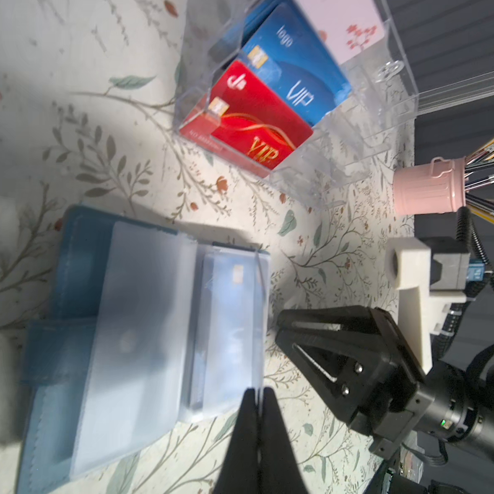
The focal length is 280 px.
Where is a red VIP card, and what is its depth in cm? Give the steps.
Position in the image: (261, 128)
Endpoints: (224, 157), (275, 93)
Apparent size = √((275 - 224)² + (157 - 93)²) = 82 px
True size ≈ 5.2 cm
Depth = focal length × true size / apparent size = 280 × 5.2 / 82 = 17.8 cm
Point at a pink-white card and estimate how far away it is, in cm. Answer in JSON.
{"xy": [342, 12], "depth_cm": 17.0}
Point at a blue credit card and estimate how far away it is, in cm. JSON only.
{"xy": [286, 54], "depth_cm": 16.4}
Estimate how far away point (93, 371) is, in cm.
11.0
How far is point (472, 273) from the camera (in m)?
0.19
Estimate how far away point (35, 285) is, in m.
0.12
